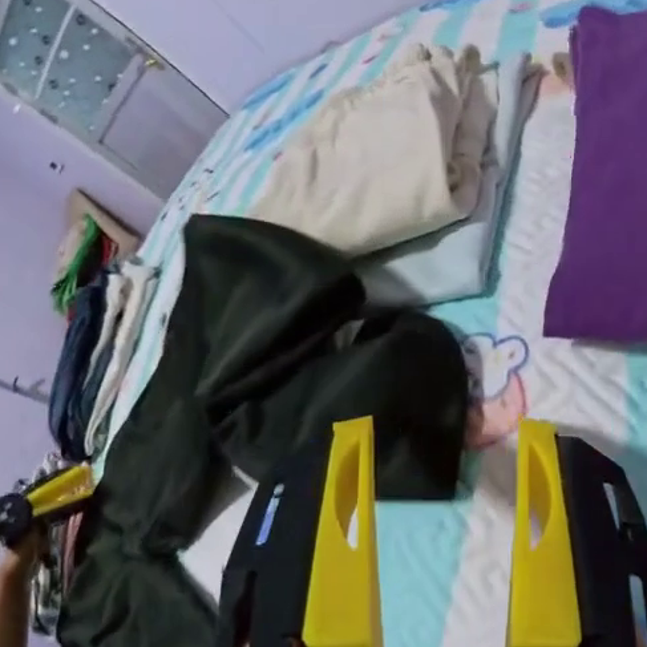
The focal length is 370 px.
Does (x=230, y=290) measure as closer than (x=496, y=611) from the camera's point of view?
No

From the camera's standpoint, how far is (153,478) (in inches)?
12.65

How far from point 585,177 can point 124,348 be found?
2.214 ft

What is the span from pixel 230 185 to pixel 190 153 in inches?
43.41

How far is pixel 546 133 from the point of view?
0.229 meters

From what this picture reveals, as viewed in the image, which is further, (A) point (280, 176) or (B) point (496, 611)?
(A) point (280, 176)

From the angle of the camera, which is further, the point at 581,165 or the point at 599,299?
the point at 581,165

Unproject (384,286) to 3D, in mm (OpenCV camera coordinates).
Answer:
(38, -24, 244)

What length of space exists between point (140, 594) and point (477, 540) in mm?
322

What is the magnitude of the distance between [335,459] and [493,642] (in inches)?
4.45

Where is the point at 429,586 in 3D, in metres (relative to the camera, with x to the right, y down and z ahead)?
(0.043, 0.119, 0.137)

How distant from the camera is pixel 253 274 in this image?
232 millimetres

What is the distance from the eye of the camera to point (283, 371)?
0.685 feet

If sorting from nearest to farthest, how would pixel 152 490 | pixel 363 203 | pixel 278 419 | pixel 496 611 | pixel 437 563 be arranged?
pixel 496 611, pixel 437 563, pixel 278 419, pixel 363 203, pixel 152 490

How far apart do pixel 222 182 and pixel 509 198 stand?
0.626 m

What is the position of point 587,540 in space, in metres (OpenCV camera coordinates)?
(0.053, 0.043, 0.054)

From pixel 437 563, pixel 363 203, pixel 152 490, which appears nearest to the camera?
pixel 437 563

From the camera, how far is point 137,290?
66.5cm

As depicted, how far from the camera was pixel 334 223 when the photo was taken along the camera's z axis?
0.842ft

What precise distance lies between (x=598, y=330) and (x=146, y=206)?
2201mm

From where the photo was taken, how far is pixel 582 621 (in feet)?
0.129

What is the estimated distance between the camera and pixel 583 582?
0.151ft

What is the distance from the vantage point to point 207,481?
27.8 centimetres
